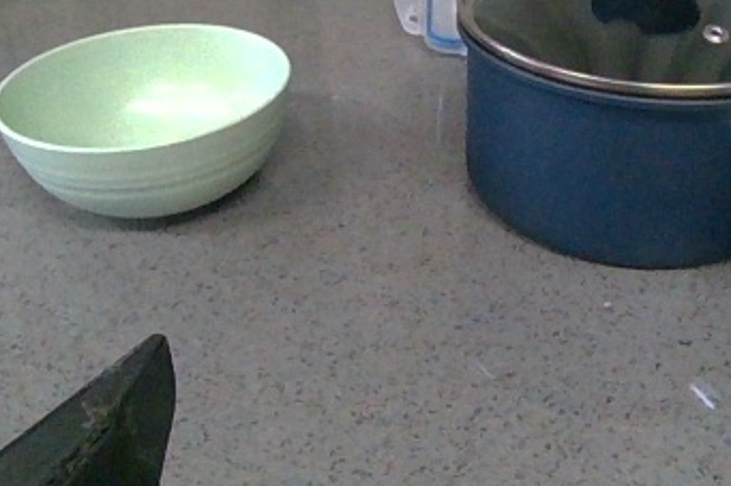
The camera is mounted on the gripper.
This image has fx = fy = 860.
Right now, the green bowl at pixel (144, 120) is 0.393 metres from the gripper tips.
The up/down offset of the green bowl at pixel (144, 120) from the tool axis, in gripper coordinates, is 0.136 metres down.
